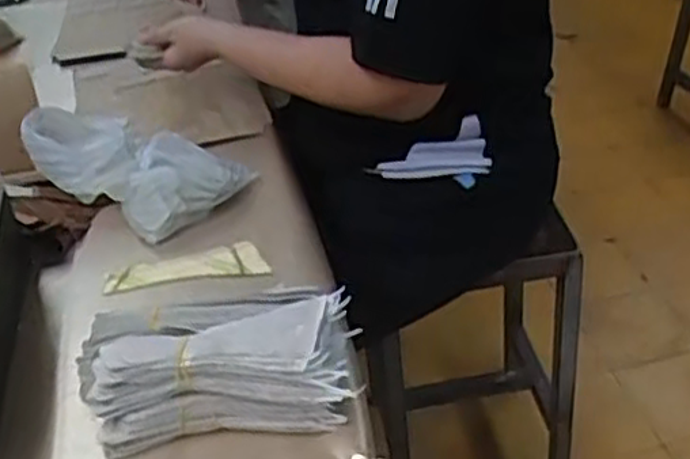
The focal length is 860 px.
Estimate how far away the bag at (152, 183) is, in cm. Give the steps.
Edge pixels: (22, 119), (214, 209)
Physical size ≈ 23.1 cm
Apparent size = √((214 - 22)² + (209 - 119)²) = 212 px
Depth = focal length · physical size / apparent size = 860 · 23.1 / 212 = 93.7 cm
